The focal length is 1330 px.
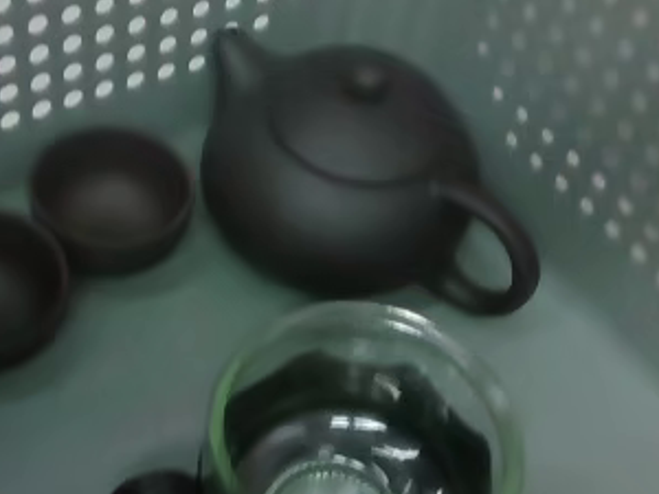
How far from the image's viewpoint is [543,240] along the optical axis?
423 millimetres

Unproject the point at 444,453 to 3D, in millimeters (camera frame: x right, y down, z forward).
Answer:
(30, 54, 352)

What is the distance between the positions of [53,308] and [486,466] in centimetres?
12.5

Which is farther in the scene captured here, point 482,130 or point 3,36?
point 482,130

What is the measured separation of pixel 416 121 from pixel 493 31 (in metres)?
0.040

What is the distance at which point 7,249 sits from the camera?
378mm

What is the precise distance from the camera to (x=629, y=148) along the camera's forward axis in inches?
15.01

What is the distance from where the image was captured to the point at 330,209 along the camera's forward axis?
381 millimetres

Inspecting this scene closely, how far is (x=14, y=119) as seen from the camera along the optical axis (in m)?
0.386

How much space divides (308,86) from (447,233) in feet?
0.197

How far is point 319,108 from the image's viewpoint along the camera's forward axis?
1.277ft

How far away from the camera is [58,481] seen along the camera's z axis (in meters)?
0.353

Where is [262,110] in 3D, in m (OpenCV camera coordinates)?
(-0.020, -0.040, 0.392)

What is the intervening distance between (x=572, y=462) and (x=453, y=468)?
48 mm

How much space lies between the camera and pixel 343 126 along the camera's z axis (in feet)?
1.266

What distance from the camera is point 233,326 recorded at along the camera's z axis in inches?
15.53

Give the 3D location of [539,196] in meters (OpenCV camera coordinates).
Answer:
(0.064, -0.015, 0.419)

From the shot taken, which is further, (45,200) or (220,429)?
(45,200)

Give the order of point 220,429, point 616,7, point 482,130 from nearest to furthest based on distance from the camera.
point 220,429 < point 616,7 < point 482,130

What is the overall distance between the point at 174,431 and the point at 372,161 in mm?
95

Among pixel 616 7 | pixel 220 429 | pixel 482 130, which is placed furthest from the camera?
pixel 482 130

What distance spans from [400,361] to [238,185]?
79 millimetres

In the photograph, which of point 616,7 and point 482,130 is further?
point 482,130
